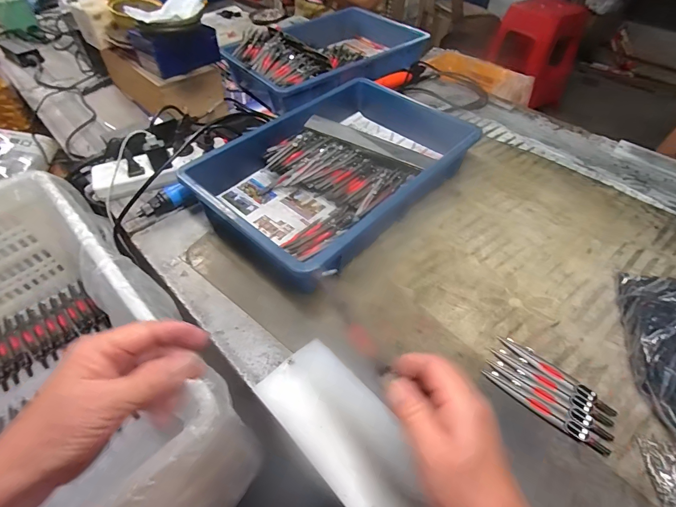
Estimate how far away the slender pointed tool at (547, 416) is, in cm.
38.3
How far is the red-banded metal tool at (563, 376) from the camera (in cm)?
41.3
